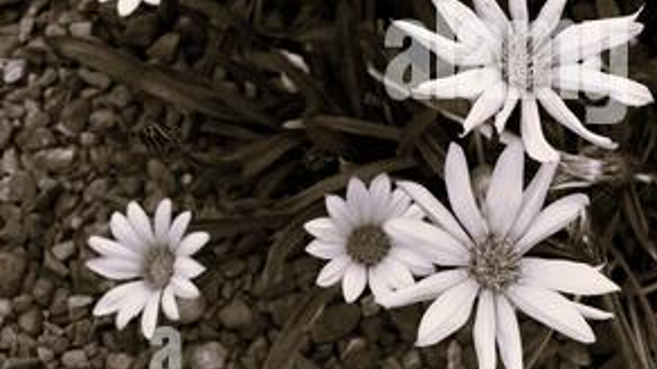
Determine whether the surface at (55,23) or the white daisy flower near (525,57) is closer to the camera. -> the white daisy flower near (525,57)
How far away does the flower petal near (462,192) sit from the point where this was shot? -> 49.5 cm
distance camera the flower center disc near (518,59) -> 51.2 cm
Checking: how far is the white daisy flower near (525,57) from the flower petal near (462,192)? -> 4.6 cm
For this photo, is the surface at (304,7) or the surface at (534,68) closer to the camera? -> the surface at (534,68)
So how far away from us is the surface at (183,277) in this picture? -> 54.7 cm
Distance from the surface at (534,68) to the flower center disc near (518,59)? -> 0.5 cm
